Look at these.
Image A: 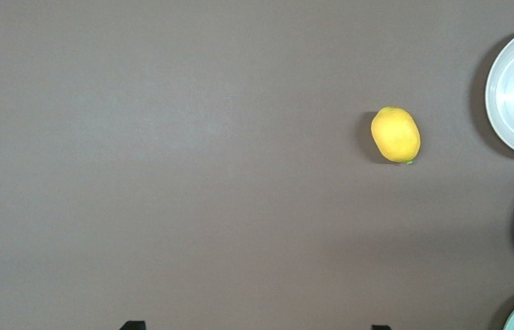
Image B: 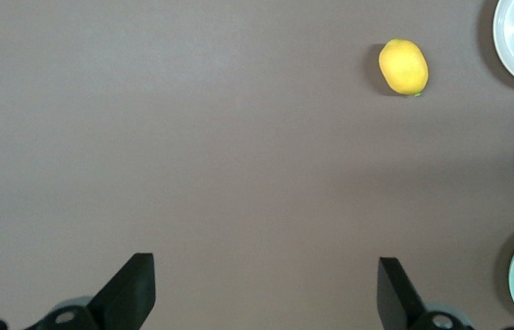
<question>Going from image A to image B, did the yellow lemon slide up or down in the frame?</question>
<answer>up</answer>
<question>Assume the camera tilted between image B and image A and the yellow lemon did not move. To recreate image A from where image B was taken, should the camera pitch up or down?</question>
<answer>up</answer>
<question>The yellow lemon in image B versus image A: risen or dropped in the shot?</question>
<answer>risen</answer>
